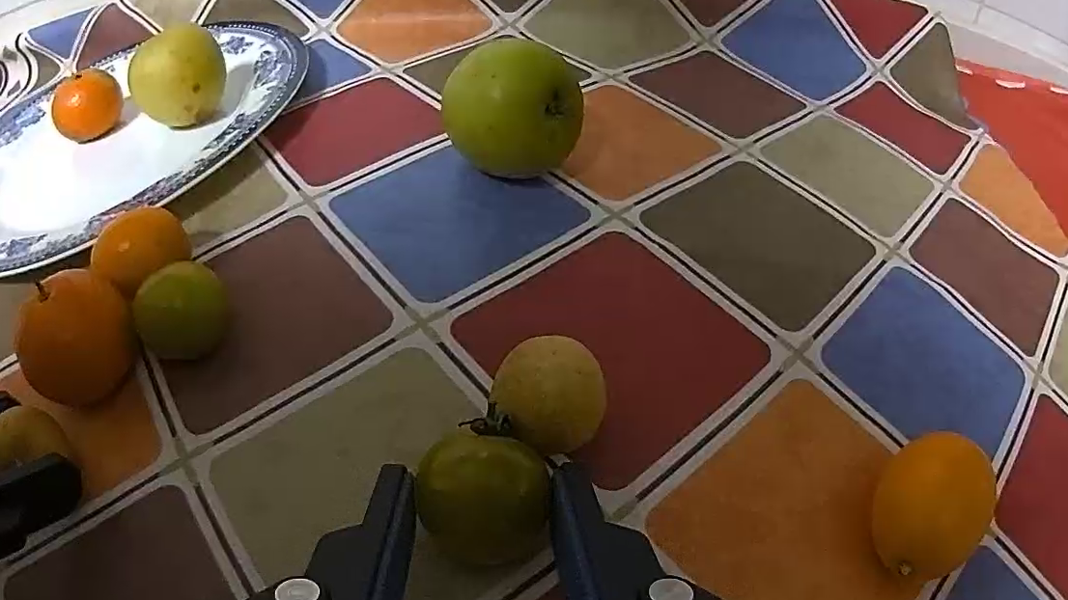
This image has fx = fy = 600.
After a left-right flip of the image, is the dark green tomato at [484, 509] to the left or right of the orange fruit at [934, 504]?
Right.
If you crop this photo a little at a time from the bottom edge, which of the dark green tomato at [484, 509] or the green apple gets cut off first?
The dark green tomato.
A person stands across from the camera looking straight at it. To that person, is the yellowish fruit at [548, 395] on the right or left side of the orange fruit at [934, 504]?
Right.
If the camera's view of one object were obstructed by the other after lining them up, which would be getting obstructed, the green apple or the yellowish fruit at [548, 395]?
The green apple.
Does the green apple fail to be farther from the camera than the yellowish fruit at [548, 395]?
No.
